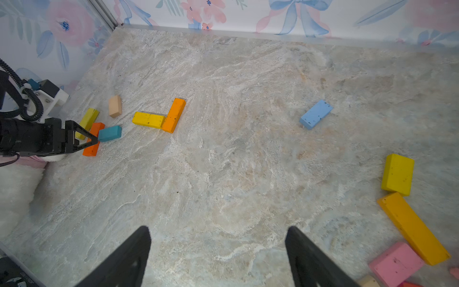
Question: how far are the fingertips from the yellow wooden block located at (397, 176)?
a) 352 mm
b) 167 mm
Answer: a

Question: I want to know how far the yellow brick located at (147, 120) is from the camera.
a) 416 mm
b) 120 mm
c) 275 mm
d) 181 mm
Answer: a

Question: What is the current distance between the fingertips and the light-blue brick located at (319, 111)?
a) 342 mm
b) 183 mm
Answer: a

Question: Compute the displacement from the fingertips to the pink brick located at (399, 262) in the end-effector frame.
a) 265 mm left, 164 mm up, 79 mm forward
b) 265 mm right, 164 mm up, 79 mm forward
c) 265 mm right, 164 mm down, 79 mm forward
d) 265 mm left, 164 mm down, 79 mm forward
Answer: c

Question: Should the end effector go left or right so it's aligned with the yellow brick located at (147, 120)?
a) left
b) right
Answer: a

